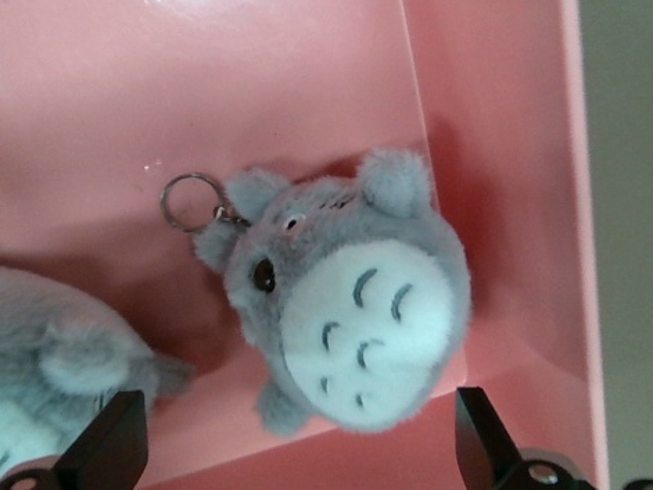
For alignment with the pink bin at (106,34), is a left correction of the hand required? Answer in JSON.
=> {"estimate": true}
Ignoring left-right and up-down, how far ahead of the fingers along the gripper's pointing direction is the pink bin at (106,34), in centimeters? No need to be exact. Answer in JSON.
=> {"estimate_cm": 4}
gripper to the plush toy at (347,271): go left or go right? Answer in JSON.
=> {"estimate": "right"}
